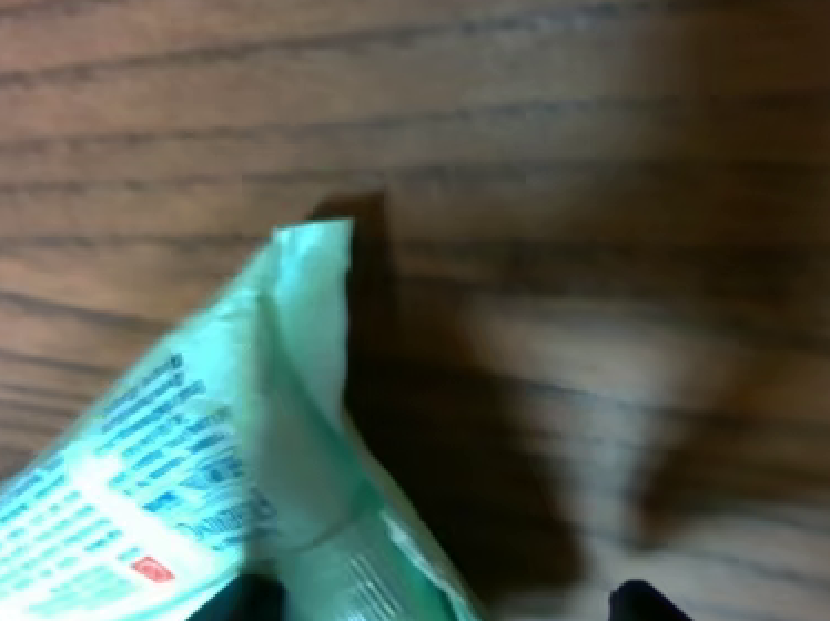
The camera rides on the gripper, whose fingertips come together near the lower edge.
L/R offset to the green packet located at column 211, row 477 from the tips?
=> 1.2 in left.
